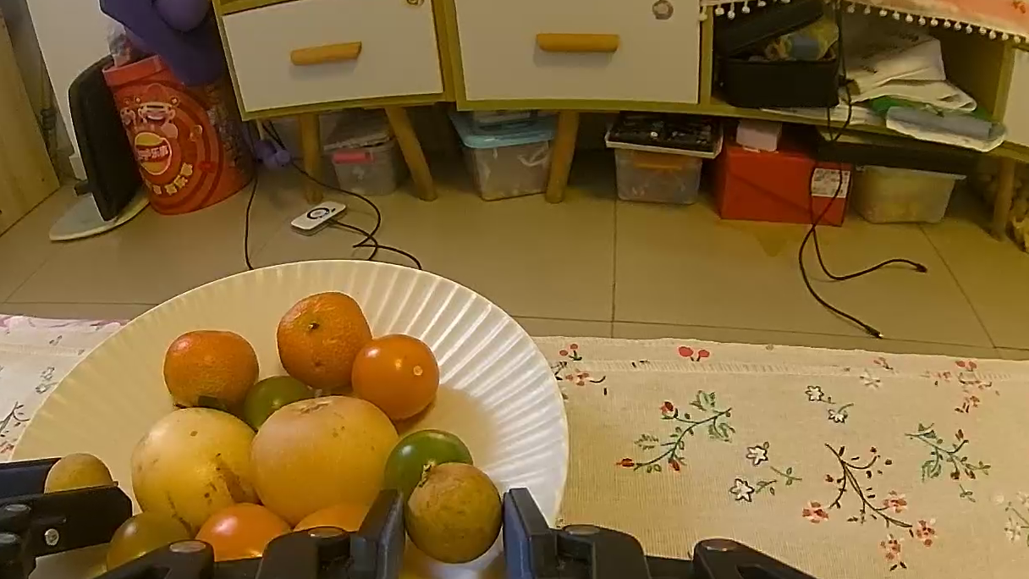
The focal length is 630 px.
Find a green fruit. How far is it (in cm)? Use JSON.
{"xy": [271, 392], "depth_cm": 23.3}
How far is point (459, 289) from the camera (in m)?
0.255
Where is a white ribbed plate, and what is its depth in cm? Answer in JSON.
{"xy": [497, 396], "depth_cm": 21.8}
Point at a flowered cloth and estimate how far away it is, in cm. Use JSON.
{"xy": [966, 495], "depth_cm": 18.2}
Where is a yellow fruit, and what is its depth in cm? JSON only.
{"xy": [318, 454], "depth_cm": 19.0}
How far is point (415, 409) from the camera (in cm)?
22.0
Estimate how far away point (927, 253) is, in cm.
83.0
